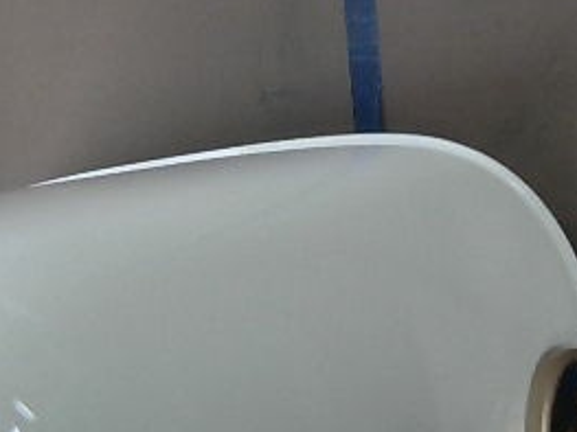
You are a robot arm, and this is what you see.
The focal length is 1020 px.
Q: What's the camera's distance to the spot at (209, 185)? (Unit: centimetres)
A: The spot at (209, 185) sits about 18.2 centimetres away.
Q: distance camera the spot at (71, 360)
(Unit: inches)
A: About 5.4 inches from the camera.
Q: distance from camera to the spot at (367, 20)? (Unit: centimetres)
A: It's roughly 26.7 centimetres from the lens.
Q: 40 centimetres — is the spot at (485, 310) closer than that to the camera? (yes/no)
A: yes
